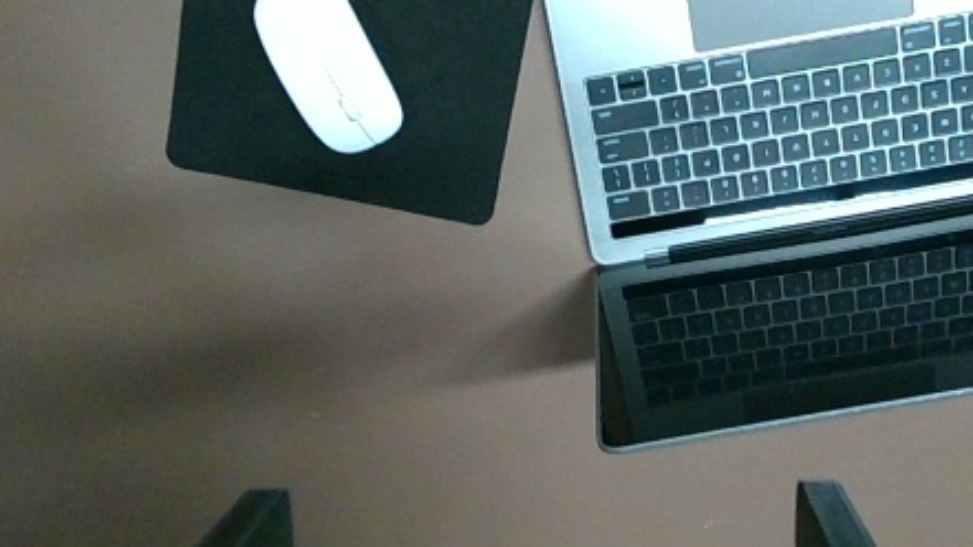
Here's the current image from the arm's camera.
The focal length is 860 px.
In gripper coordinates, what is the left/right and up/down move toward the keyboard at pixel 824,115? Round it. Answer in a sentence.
The in-plane displacement from the gripper axis to the keyboard at pixel 824,115 amounts to 15 cm to the right and 7 cm up.
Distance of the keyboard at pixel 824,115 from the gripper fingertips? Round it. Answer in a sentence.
From the fingertips, the distance to the keyboard at pixel 824,115 comes to 40 cm.
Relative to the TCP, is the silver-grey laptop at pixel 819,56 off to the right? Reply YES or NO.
YES.
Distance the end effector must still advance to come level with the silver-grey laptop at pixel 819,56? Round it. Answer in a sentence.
Projected onto the approach axis, the distance from the fingertips to the silver-grey laptop at pixel 819,56 comes to 37 cm.
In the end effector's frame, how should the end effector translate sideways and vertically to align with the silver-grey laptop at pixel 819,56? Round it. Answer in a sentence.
The in-plane displacement from the gripper axis to the silver-grey laptop at pixel 819,56 amounts to 14 cm to the right and 11 cm up.
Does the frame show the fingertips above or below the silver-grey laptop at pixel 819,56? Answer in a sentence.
The fingertips appear below the silver-grey laptop at pixel 819,56 in the frame.
